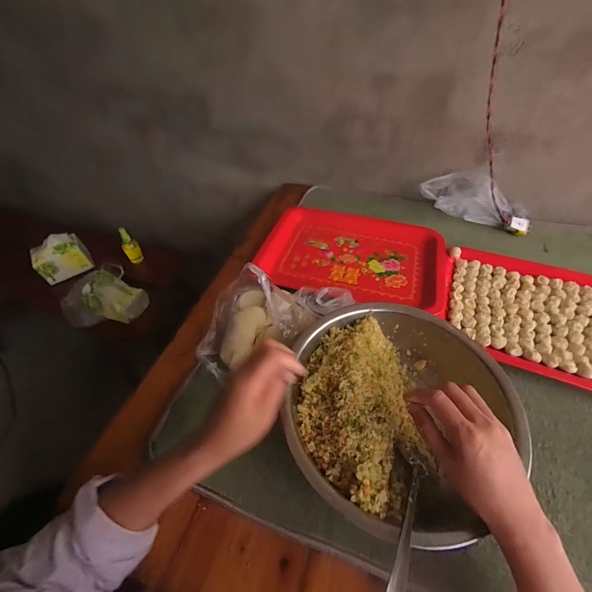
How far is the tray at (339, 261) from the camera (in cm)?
64.2
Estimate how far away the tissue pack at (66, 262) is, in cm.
86.8
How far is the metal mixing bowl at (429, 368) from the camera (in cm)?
38.3
